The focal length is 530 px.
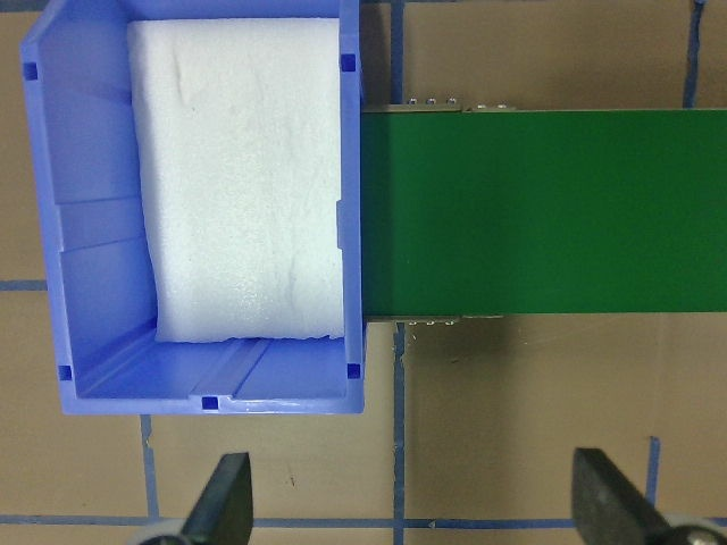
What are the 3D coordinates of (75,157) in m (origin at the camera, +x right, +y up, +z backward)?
(-0.193, 0.078, -0.349)

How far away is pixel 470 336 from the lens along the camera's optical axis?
479mm

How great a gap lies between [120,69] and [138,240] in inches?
5.18

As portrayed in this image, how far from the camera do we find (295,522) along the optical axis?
51.7 cm

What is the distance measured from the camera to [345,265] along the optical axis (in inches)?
13.05

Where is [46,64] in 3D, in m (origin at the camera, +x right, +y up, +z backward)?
(-0.196, 0.129, -0.320)

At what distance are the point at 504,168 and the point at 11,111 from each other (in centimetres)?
41.8

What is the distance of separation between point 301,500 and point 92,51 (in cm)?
42.3

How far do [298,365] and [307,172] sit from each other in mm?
153

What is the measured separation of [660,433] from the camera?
0.492 metres

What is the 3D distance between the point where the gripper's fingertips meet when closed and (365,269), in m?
0.244

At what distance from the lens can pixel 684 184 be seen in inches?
15.10

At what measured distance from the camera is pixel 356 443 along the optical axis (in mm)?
500

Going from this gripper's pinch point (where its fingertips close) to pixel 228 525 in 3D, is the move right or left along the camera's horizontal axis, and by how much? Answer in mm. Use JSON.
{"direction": "left", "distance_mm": 45}

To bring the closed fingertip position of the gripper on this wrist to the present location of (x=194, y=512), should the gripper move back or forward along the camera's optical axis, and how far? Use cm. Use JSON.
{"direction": "back", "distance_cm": 4.5}

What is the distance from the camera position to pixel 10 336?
0.490 metres

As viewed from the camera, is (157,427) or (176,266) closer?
(176,266)

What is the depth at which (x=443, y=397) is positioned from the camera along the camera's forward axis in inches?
19.30

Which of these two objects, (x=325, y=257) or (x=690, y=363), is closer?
(x=325, y=257)

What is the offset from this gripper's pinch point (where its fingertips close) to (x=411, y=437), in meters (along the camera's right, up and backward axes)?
(0.030, -0.097, -0.338)

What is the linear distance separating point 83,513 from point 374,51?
519 millimetres

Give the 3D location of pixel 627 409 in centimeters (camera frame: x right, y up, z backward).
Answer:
(24.2, -12.5, -48.8)

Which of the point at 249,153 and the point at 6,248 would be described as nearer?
the point at 249,153

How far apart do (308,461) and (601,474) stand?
16.34 inches

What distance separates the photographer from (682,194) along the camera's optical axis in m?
0.385
